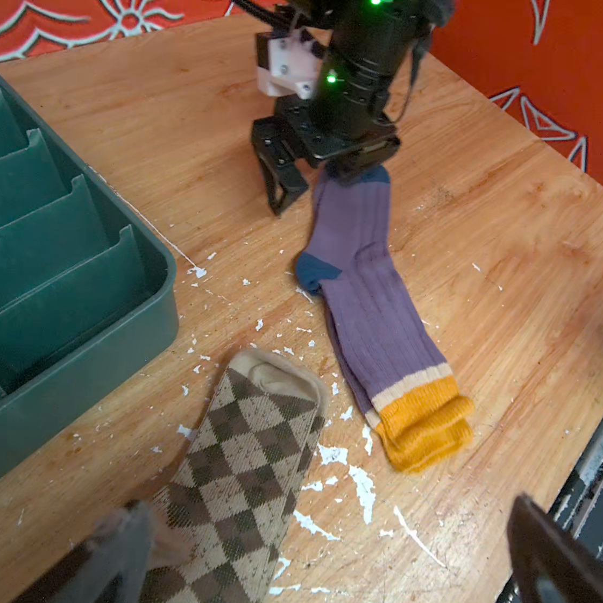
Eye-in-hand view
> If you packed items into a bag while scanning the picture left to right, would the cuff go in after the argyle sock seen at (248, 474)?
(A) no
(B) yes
B
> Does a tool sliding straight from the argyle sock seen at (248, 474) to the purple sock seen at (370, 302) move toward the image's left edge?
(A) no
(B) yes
A
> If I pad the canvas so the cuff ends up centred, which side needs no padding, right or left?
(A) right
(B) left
B
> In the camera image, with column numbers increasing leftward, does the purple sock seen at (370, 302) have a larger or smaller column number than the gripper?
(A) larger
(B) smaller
B
